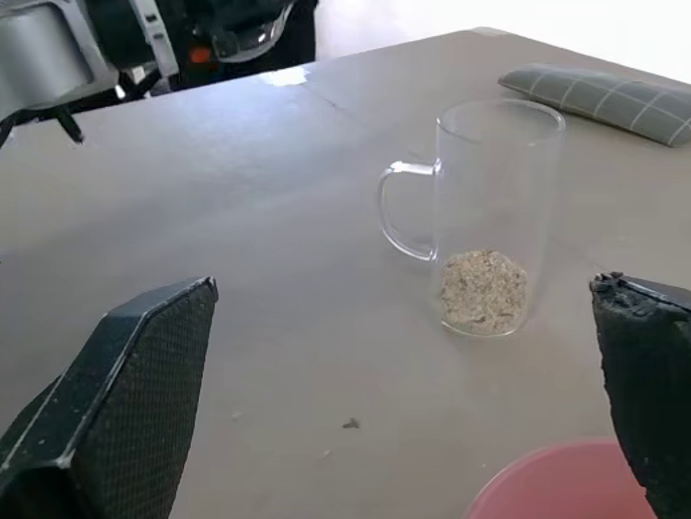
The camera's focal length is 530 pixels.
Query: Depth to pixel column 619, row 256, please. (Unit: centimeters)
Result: 37.0
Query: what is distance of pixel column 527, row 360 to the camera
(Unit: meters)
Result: 0.303
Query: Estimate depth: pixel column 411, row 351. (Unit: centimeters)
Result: 31.7
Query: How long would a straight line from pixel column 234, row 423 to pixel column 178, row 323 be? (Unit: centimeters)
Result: 21.4
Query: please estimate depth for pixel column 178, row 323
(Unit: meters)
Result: 0.084
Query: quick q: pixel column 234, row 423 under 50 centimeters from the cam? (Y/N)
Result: Y.
